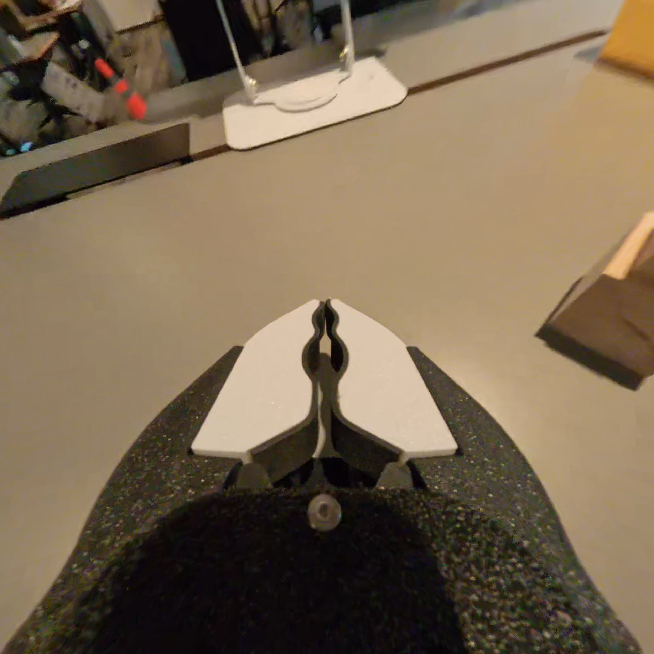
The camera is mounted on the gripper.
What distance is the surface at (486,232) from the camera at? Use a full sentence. Relative to the camera, the surface at (486,232) sits at a depth of 21.1 cm.
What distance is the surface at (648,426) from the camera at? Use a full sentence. Relative to the camera, the surface at (648,426) sits at a depth of 13.6 cm.
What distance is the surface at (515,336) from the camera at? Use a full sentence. Relative to the camera, the surface at (515,336) sits at a depth of 16.8 cm.
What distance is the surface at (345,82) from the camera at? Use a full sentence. Relative to the camera, the surface at (345,82) sits at a depth of 36.7 cm.
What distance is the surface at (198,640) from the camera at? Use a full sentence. Relative to the camera, the surface at (198,640) sits at a depth of 3.7 cm.
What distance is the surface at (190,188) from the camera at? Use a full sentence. Relative to the camera, the surface at (190,188) sits at a depth of 30.5 cm.
